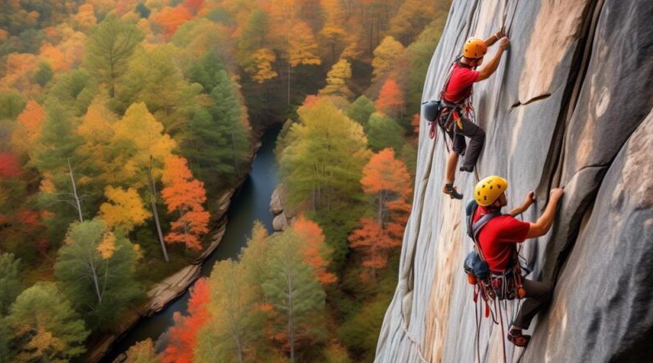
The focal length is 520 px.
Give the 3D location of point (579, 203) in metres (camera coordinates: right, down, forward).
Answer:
(2.14, 0.19, 4.41)

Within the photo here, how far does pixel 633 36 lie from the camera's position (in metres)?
3.94

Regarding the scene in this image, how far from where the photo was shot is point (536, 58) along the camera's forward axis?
546cm

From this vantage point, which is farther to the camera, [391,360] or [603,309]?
[391,360]

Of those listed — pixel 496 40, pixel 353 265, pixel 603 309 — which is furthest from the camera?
pixel 353 265

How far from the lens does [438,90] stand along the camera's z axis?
1045 cm

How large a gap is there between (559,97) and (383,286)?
1835cm

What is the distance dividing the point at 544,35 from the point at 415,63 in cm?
2745

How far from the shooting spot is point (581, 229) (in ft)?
14.7

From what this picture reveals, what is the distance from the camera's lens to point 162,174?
26.6 meters

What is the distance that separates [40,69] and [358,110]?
22.7 meters

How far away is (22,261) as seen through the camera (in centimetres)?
2375

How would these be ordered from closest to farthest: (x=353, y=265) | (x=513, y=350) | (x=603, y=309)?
1. (x=603, y=309)
2. (x=513, y=350)
3. (x=353, y=265)

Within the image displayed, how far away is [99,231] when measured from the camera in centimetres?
2137

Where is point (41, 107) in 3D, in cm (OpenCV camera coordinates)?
(-1606, -416, 2933)

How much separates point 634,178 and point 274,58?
39939mm

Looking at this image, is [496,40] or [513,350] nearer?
[513,350]

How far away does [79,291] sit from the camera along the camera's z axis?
71.2ft

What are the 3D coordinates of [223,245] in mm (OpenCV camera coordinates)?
(-5599, 3463, 28191)

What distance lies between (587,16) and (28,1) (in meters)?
54.5

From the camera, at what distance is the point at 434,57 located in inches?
480

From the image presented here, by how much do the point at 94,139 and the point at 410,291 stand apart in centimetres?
1853

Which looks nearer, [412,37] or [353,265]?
[353,265]
